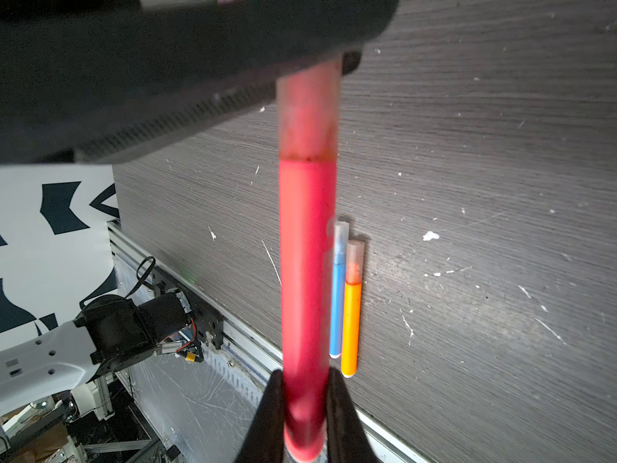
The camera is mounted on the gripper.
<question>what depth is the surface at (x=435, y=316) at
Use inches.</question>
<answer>8</answer>
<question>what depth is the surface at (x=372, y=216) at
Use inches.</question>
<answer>9</answer>
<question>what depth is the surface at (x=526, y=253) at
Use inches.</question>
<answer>6</answer>
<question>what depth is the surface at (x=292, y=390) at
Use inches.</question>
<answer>3</answer>
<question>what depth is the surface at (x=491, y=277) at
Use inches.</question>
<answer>7</answer>
